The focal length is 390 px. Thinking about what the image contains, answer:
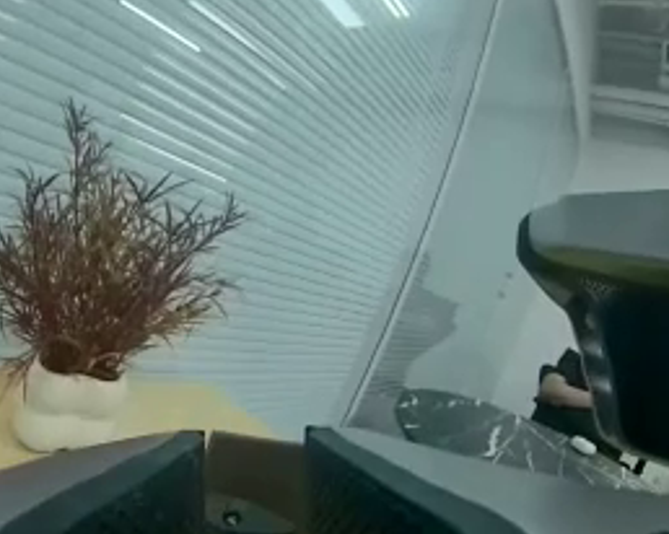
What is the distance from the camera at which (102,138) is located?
1.228 ft

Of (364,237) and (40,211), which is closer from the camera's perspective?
(40,211)

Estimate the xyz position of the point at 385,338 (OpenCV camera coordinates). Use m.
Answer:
(0.136, 0.190, 1.049)

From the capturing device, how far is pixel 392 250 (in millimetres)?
960

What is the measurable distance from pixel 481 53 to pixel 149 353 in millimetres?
1125

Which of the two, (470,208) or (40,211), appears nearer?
(40,211)

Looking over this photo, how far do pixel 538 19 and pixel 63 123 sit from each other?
177.0 cm

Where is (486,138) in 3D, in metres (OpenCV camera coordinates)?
(0.491, -0.399, 1.193)

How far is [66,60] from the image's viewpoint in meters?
0.31

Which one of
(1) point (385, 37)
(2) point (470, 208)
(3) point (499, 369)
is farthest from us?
(3) point (499, 369)

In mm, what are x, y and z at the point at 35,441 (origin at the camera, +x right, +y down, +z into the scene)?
(-246, 156, 260)

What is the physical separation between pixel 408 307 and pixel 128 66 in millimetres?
925

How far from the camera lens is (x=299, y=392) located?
2.802 ft

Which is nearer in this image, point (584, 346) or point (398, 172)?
point (584, 346)

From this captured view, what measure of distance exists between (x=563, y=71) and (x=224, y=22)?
2.15 m

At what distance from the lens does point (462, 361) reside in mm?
1771

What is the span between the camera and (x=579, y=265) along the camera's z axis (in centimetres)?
13.7

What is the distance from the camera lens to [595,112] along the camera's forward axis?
9.365ft

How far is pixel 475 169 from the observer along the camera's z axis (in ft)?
3.90

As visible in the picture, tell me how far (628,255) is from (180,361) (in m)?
0.57

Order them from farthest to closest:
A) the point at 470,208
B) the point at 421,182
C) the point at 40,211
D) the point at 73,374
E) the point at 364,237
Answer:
the point at 470,208
the point at 421,182
the point at 364,237
the point at 73,374
the point at 40,211

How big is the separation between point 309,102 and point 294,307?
0.37 meters

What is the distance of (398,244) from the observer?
96.1 cm
